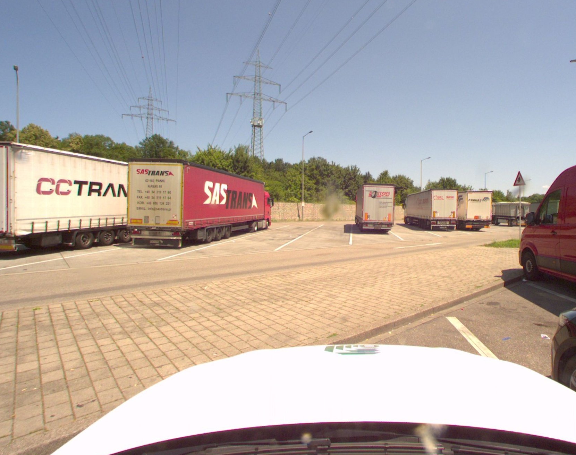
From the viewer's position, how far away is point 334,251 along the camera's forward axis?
574 inches

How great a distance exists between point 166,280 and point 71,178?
9.62m

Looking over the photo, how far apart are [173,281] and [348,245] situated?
38.1ft

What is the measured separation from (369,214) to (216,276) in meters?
19.1

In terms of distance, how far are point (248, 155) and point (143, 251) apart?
33.5 metres

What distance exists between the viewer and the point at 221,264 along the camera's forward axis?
37.7 feet

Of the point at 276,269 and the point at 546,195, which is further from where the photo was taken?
the point at 276,269

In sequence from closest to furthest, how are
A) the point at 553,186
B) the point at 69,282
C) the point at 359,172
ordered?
the point at 553,186 → the point at 69,282 → the point at 359,172

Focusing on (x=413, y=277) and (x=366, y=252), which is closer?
(x=413, y=277)

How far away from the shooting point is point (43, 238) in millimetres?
14591

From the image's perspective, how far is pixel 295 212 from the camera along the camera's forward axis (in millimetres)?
48804

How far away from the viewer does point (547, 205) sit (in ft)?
21.1

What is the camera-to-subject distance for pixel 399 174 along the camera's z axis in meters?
69.9

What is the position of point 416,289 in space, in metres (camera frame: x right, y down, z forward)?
(2.51, 1.19, 6.20)

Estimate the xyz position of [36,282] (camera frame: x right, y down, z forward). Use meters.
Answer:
(-5.83, 1.28, 9.31)

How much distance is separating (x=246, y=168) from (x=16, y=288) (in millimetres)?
40150

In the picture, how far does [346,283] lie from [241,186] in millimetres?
17519

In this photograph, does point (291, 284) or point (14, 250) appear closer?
point (291, 284)

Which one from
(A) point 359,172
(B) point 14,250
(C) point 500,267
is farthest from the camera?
(A) point 359,172

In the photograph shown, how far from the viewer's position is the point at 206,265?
11.5 meters

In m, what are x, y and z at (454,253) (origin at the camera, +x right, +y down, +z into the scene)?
(6.07, 0.96, 11.40)

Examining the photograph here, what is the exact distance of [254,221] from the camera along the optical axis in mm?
27197

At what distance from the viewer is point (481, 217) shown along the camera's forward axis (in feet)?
97.8
